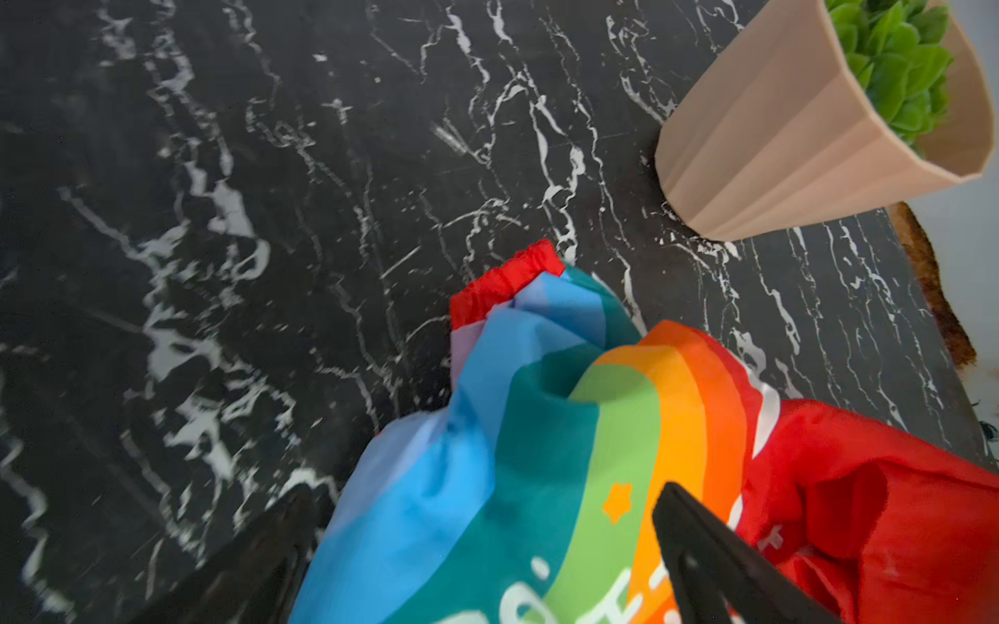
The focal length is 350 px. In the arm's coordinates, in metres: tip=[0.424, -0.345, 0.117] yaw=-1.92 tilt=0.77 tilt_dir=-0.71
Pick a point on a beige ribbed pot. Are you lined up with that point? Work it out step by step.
Beige ribbed pot: at (778, 152)
Spot straight below the gripper: (430, 451)
Offset right in the image ~ 0.160 m
Offset up in the image ~ 0.140 m
Image right, in the arm's axes = (cos(yaw), sin(yaw)) = (cos(-1.92), sin(-1.92)) = (-0.342, -0.940)
Image up, in the arm's axes = (-sin(yaw), cos(yaw)) = (0.940, -0.342)
Move = offset right * image right + offset up * image up = 0.160 * (-0.342, -0.940) + 0.140 * (0.940, -0.342) = (0.077, -0.198) m
Target = tip + move = (0.424, -0.345) + (0.077, -0.198) = (0.501, -0.543) m
Distance to move = sqrt(0.077**2 + (-0.198)**2) = 0.212 m
Lined up (within 0.02 m)? 0.212 >= 0.02, so no
